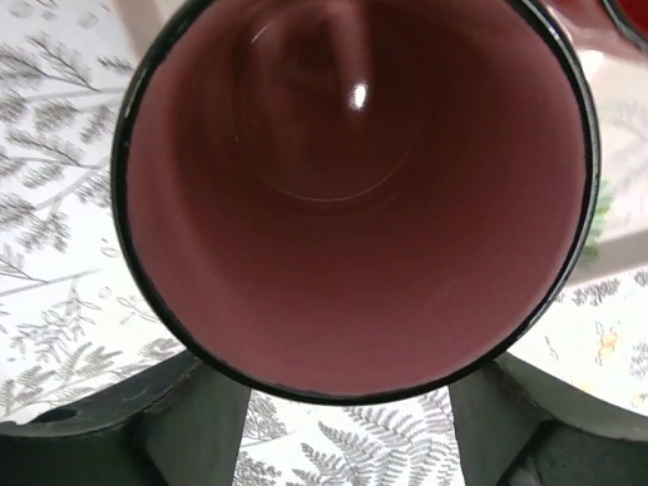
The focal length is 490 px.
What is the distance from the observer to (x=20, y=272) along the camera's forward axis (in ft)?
0.714

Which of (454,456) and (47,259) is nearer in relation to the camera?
(47,259)

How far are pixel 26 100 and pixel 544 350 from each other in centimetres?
26.8

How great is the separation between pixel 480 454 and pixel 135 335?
0.181m

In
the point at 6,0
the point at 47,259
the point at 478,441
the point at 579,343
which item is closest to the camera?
the point at 478,441

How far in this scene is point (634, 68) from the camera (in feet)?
0.635

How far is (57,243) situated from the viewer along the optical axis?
0.214m

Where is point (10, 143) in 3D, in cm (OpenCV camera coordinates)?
(-12.0, -3.8, 19.5)

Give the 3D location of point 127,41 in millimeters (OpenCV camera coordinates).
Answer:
(-66, -67, 170)

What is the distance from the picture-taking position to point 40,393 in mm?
245

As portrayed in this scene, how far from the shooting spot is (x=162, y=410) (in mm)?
77

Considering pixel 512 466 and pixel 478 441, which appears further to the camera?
pixel 478 441

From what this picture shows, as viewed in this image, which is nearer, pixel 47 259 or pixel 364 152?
pixel 364 152

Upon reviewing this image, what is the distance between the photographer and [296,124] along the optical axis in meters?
0.179

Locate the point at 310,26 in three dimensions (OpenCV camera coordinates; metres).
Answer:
(-0.004, -0.072, 0.166)

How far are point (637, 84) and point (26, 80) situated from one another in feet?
0.786

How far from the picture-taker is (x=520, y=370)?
0.095 metres

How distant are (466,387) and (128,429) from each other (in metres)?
0.080

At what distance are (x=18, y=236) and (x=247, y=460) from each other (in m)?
0.165

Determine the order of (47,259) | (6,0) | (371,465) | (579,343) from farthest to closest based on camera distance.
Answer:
(371,465) → (579,343) → (47,259) → (6,0)

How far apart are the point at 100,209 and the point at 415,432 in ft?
0.668

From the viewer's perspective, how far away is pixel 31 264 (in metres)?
0.217

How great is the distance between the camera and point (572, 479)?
0.059 m
